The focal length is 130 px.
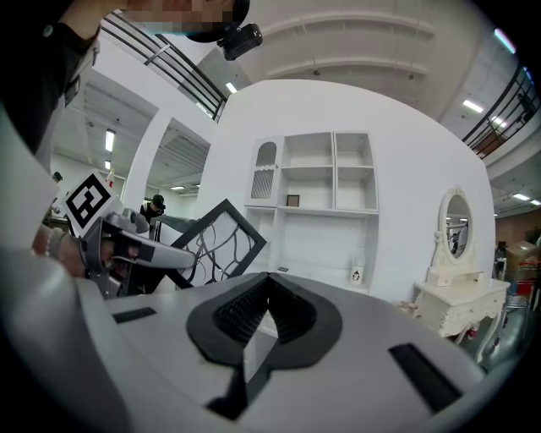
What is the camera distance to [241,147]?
1.541 metres

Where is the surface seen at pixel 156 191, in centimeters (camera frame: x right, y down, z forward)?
(-559.3, -106.0, 501.9)

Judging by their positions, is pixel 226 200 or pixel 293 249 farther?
pixel 293 249

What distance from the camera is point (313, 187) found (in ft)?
3.554

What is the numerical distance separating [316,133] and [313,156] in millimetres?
250

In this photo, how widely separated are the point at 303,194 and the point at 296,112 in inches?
41.91

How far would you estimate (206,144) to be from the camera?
1.900 meters

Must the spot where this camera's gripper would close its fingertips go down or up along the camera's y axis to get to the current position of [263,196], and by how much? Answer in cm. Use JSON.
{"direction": "up", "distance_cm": 18.1}

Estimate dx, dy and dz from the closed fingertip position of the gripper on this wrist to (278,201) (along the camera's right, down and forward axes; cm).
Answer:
(6.9, -13.9, 84.7)

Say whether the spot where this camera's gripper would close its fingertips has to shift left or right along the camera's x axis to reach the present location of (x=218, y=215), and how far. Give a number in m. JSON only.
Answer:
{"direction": "left", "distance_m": 0.080}

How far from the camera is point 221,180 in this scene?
62.70 inches

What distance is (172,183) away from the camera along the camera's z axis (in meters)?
4.484

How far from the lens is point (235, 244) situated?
0.211 meters

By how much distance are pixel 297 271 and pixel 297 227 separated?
15.28 inches

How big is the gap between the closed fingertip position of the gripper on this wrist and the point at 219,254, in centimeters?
11.3

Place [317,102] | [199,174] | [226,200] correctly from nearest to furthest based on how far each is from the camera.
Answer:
[226,200], [317,102], [199,174]

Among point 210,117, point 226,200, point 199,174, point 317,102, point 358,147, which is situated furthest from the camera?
point 199,174

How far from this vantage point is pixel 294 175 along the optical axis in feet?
3.486

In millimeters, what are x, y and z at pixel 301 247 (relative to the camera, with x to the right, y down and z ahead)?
(268, 297, 1063)

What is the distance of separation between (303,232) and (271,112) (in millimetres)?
1573

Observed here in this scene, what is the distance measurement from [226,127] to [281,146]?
1.414 m

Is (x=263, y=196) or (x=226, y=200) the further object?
(x=263, y=196)

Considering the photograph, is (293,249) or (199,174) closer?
(293,249)

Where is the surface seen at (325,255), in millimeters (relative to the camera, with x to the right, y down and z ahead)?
(457, 352, 971)

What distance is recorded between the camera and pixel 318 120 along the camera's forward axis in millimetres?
1155

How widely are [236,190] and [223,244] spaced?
133.6 centimetres

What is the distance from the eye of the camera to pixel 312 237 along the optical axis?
40.95 inches
